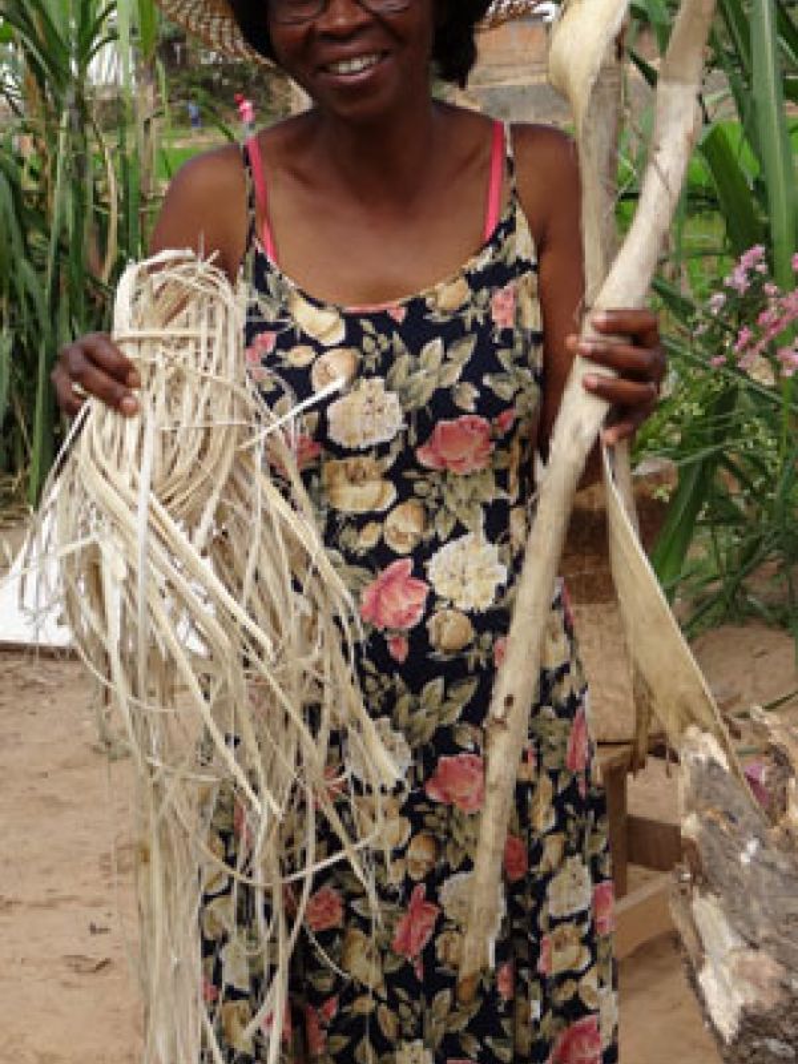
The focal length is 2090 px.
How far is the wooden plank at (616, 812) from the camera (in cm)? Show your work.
Edges: (617, 744), (616, 899)
Actual span ≈ 23.5 cm
Span in the image = √((617 - 616)² + (899 - 744)²) = 155 px
Distance from the camera = focal length × actual span / span in the image = 2090 × 23.5 / 155 = 316.9 cm
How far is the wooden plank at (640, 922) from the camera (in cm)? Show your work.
Edges: (669, 875), (618, 959)
Actual span ≈ 14.6 cm
Span in the image = √((669 - 618)² + (959 - 875)²) = 98 px
Distance from the camera = focal length × actual span / span in the image = 2090 × 14.6 / 98 = 311.4 cm
